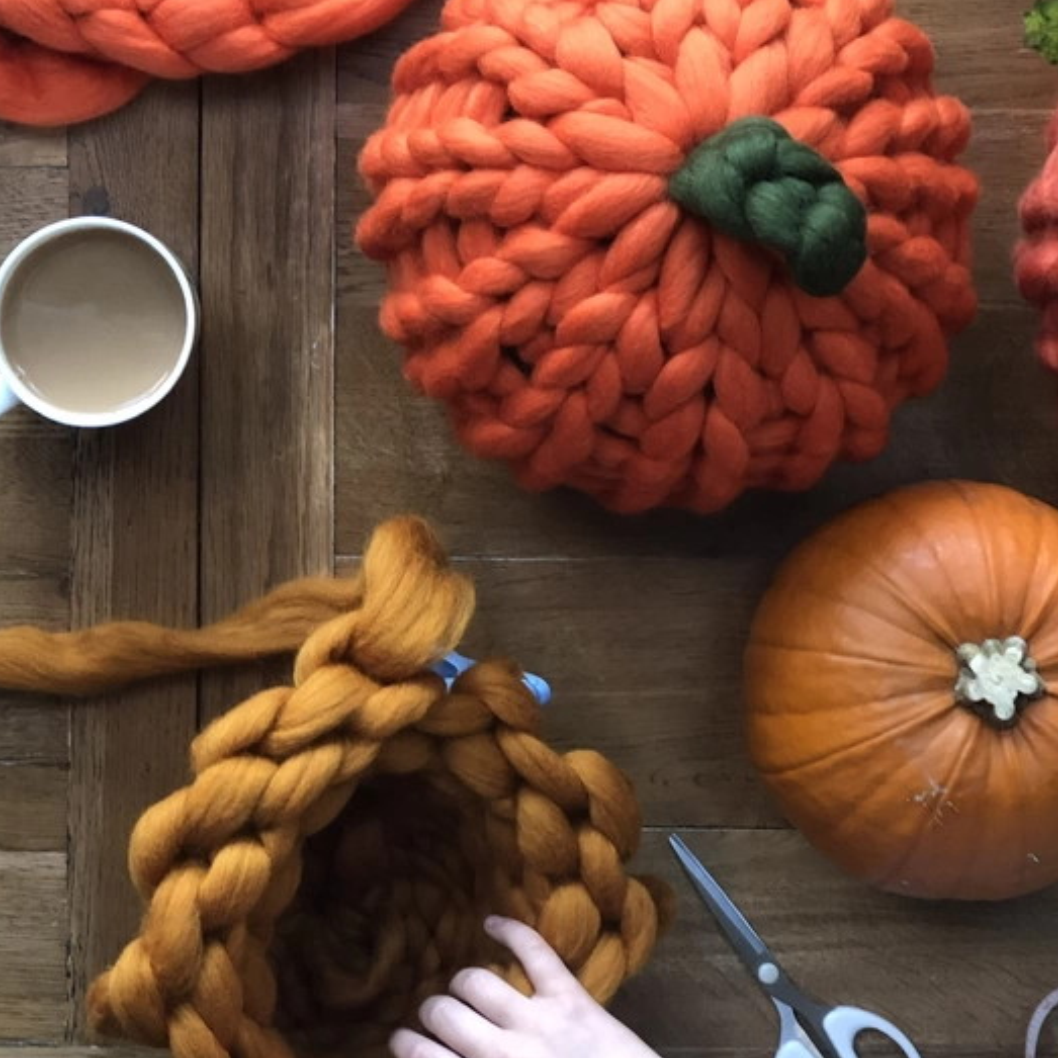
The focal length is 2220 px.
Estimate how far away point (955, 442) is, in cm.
109.4
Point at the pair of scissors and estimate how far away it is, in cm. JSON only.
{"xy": [810, 1030], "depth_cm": 108.4}
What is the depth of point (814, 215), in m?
0.880
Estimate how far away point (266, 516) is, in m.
1.095
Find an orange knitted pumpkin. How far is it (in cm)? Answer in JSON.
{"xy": [674, 213], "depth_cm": 92.6}
